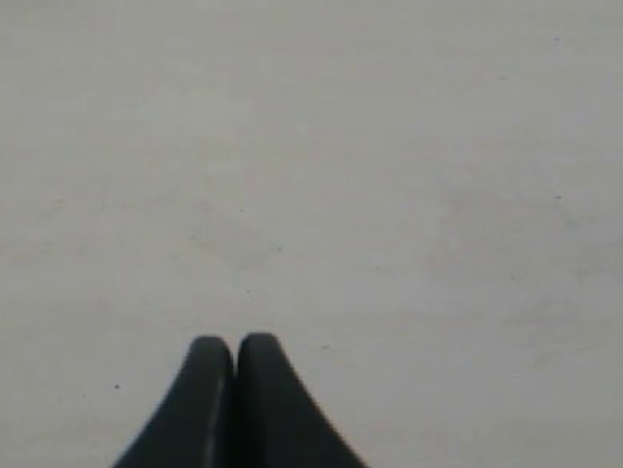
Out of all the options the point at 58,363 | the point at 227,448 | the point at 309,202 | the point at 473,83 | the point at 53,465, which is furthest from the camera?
the point at 473,83

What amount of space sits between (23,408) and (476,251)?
0.749 ft

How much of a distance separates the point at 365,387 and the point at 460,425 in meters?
0.040

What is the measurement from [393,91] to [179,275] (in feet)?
0.738

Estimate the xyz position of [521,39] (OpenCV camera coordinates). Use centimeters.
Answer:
(15.8, -14.8, 60.5)

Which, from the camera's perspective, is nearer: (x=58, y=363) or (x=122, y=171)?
(x=58, y=363)

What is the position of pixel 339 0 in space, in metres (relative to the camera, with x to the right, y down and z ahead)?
(0.023, -0.194, 0.649)

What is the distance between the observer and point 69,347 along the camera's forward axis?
0.343 m

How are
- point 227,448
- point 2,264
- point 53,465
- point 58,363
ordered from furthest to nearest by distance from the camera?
1. point 2,264
2. point 58,363
3. point 53,465
4. point 227,448

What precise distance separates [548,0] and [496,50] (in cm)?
11.2

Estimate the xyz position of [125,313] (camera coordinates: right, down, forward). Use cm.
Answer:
(-8.6, 3.7, 36.1)

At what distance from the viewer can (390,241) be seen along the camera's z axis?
0.411m

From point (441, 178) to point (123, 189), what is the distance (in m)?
0.181

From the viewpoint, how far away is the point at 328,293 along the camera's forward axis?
14.92 inches

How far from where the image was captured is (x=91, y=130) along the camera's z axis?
0.479m

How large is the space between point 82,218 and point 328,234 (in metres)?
0.131

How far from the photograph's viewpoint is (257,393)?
9.8cm

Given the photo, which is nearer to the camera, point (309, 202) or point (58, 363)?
point (58, 363)

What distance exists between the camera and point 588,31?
61.9cm

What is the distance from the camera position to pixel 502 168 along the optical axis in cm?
46.8

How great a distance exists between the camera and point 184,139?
47.6cm

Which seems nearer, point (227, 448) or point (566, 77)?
point (227, 448)

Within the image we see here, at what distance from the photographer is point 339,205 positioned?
43.3cm
